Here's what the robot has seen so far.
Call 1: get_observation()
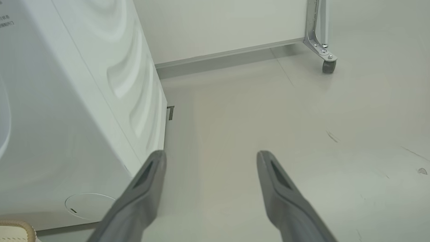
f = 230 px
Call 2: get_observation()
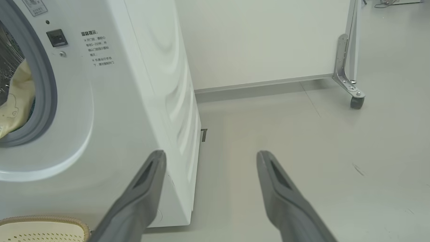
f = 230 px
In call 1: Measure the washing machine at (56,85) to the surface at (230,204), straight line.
Roughly 334 mm
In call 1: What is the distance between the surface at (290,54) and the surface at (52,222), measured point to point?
Roughly 880 mm
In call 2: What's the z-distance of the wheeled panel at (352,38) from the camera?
Roughly 821 mm
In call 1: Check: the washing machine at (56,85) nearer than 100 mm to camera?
No
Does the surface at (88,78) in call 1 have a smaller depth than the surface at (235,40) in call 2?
Yes
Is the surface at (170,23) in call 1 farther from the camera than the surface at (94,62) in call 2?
Yes
